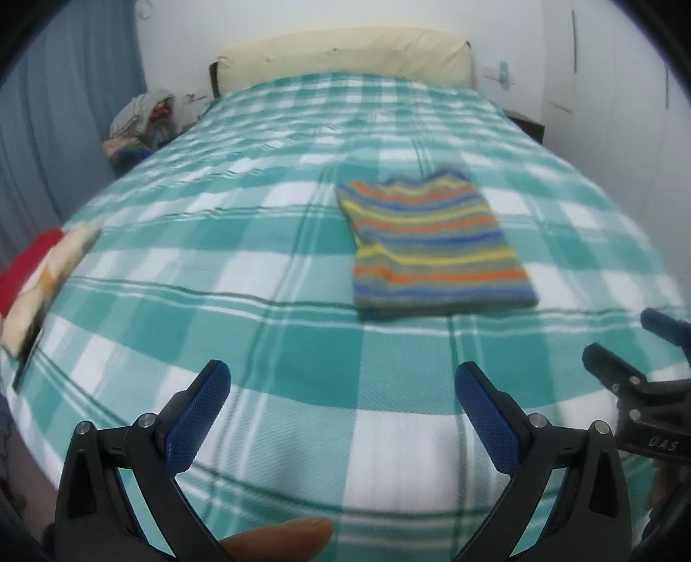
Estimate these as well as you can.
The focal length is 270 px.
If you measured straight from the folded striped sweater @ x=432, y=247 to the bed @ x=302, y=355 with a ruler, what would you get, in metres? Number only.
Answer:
0.182
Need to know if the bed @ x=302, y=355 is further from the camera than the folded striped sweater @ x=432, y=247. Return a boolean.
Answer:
False
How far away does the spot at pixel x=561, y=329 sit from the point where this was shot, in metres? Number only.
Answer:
0.205
